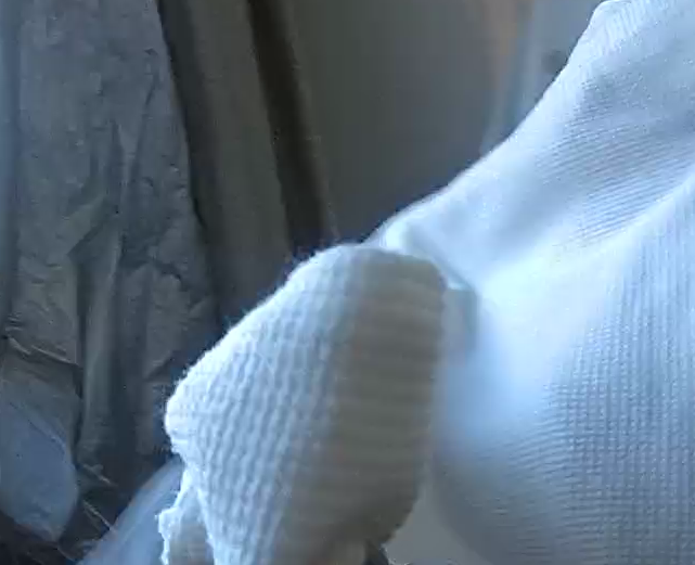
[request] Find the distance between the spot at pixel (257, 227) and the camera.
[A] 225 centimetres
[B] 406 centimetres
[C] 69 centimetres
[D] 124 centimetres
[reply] [D] 124 centimetres
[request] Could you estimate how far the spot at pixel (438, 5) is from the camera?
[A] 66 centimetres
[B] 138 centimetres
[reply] [B] 138 centimetres
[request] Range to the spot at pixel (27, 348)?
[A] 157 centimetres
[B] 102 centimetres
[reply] [B] 102 centimetres
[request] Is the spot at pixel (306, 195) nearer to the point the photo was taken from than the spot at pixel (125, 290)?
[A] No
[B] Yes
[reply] [A] No
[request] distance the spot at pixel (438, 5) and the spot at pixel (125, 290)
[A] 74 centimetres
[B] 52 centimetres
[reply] [A] 74 centimetres
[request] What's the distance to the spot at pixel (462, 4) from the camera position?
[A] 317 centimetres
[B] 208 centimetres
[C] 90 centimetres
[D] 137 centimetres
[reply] [D] 137 centimetres
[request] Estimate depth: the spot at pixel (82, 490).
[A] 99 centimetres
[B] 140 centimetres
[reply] [A] 99 centimetres
